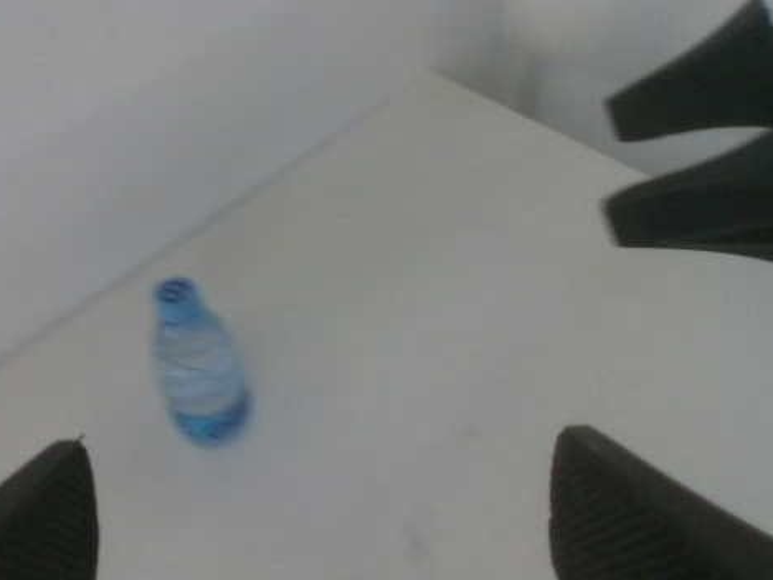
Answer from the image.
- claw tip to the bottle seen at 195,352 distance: 396mm
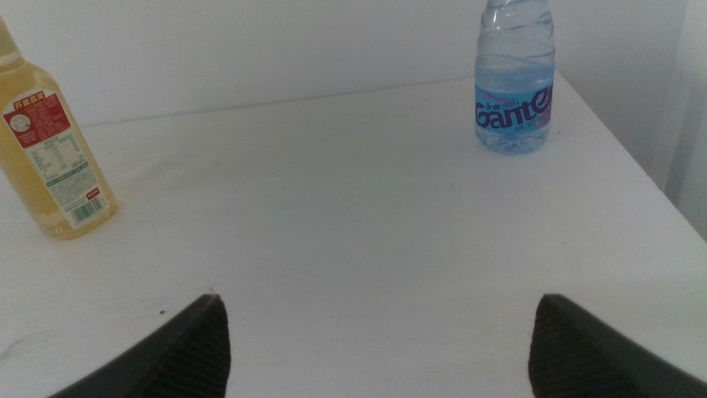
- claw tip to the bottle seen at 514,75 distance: 350mm
